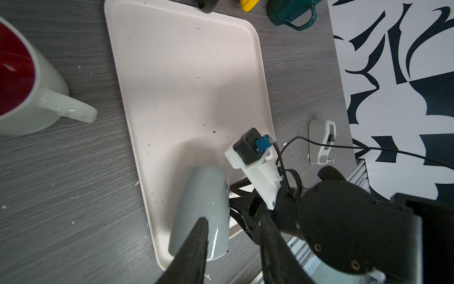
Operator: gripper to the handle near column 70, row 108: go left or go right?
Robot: Looks like left.
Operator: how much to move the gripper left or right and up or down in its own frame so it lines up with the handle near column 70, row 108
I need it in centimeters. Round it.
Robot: Go 15 centimeters left and 4 centimeters up.
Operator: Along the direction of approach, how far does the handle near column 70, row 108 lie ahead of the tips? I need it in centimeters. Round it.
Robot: Looks like 8 centimeters.
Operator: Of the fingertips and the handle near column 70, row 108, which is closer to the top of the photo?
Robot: The handle near column 70, row 108 is closer to the top edge than the fingertips.
